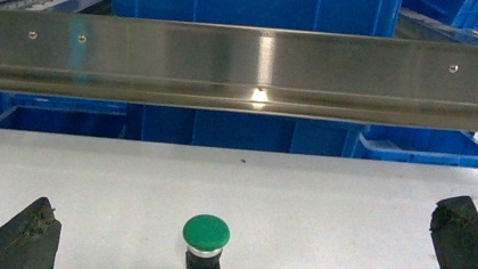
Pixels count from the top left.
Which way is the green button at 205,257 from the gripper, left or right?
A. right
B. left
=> B
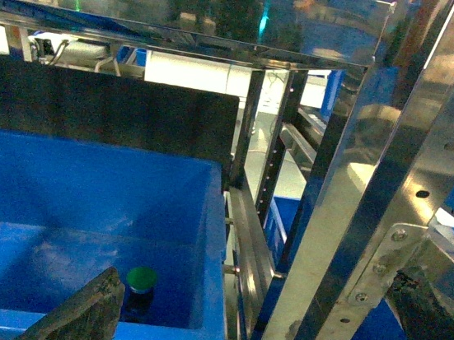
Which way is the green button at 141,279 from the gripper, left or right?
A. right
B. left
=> B
